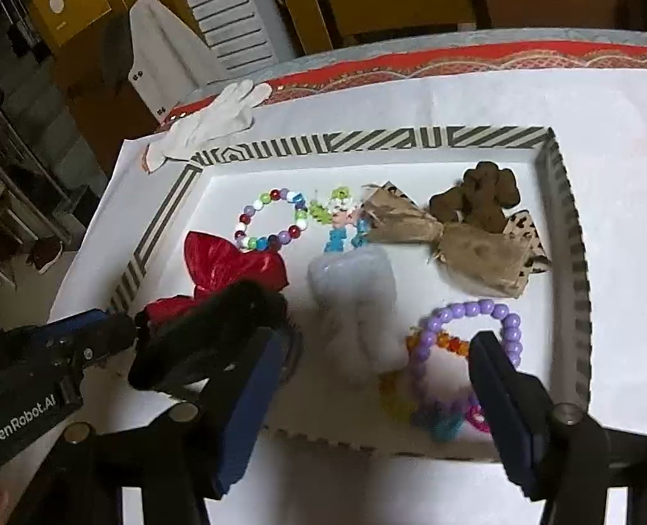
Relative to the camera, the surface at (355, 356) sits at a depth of 19.4 cm.
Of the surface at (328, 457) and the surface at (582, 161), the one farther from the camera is the surface at (582, 161).
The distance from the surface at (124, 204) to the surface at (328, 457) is 39.5 cm.
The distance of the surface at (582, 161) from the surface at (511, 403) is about 27.0 cm.
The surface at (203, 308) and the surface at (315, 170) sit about 18.1 cm from each other.
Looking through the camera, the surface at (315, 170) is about 34.0 cm away.
